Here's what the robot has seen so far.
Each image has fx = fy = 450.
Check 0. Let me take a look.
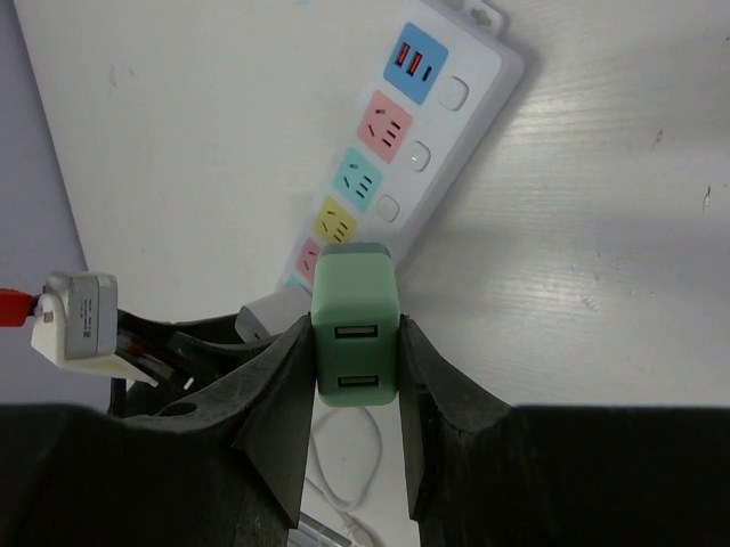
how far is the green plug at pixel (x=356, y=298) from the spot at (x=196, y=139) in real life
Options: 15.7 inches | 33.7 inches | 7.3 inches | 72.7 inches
15.7 inches
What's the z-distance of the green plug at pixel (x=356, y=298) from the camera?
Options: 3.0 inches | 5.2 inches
5.2 inches
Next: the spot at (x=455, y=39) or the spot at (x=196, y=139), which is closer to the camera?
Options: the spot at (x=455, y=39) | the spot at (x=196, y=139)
the spot at (x=455, y=39)
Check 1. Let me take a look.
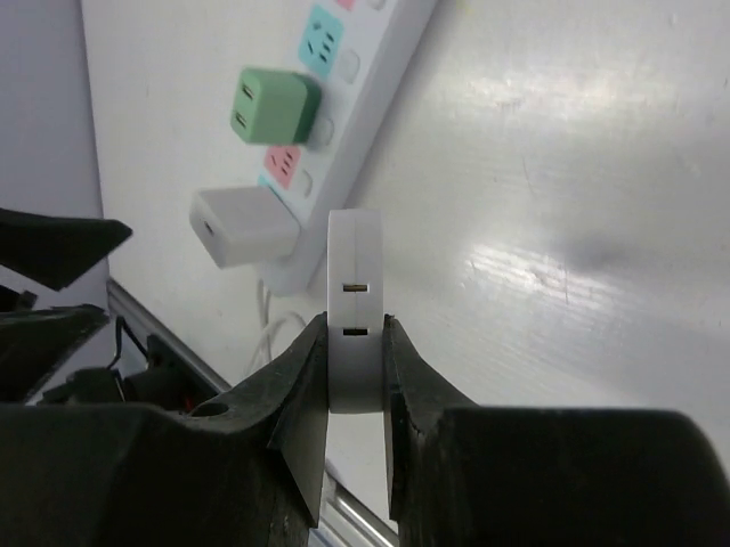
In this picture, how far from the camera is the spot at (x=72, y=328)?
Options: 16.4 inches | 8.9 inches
8.9 inches
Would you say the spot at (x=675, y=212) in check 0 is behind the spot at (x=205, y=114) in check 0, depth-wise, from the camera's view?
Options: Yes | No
No
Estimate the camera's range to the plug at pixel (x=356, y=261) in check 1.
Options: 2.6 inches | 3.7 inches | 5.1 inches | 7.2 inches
5.1 inches
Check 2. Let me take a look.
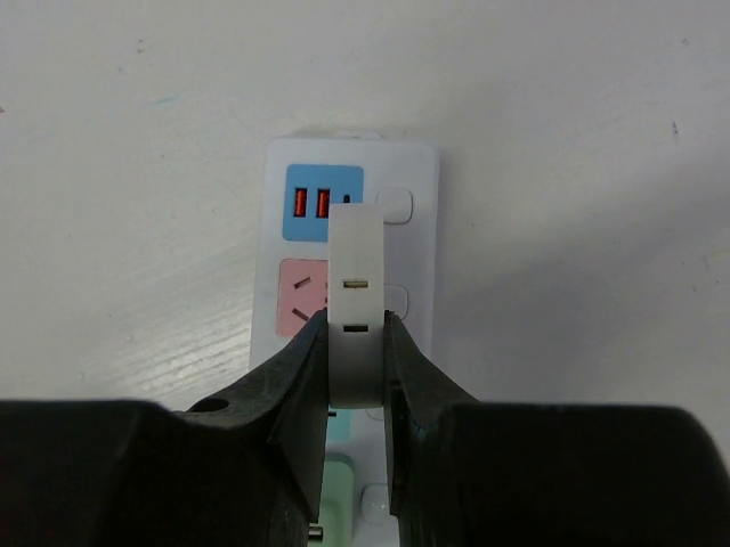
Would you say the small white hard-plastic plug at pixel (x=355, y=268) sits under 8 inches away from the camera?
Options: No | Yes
Yes
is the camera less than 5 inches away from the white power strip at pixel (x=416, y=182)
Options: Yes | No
No
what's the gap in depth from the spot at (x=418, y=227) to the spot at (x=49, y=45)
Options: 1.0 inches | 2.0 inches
2.0 inches
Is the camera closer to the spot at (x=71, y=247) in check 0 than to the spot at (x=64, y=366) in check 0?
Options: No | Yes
No
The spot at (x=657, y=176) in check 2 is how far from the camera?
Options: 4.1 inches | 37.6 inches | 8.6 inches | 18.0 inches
8.6 inches
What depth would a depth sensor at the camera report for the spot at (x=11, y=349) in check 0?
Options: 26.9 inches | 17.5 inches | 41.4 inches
26.9 inches
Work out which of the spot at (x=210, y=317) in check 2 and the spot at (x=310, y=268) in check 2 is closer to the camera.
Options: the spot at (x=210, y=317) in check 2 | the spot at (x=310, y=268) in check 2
the spot at (x=310, y=268) in check 2
